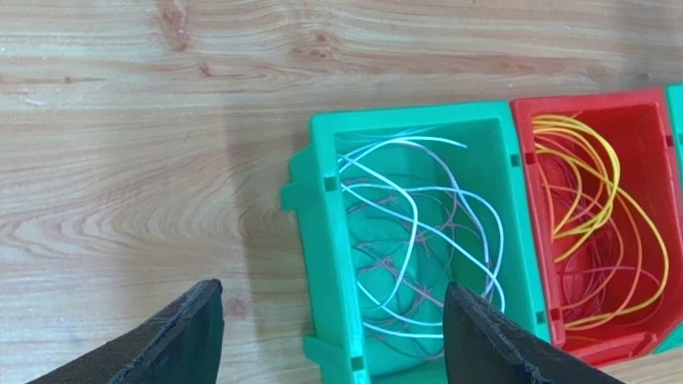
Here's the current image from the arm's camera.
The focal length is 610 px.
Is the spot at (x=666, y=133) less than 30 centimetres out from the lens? no
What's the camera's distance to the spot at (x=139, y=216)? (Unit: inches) 13.4 inches
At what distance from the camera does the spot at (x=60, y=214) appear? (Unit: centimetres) 32.5 centimetres
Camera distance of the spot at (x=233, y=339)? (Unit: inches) 13.8 inches
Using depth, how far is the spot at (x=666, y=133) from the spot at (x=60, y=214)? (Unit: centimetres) 36.6 centimetres
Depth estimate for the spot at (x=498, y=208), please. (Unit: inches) 13.7 inches
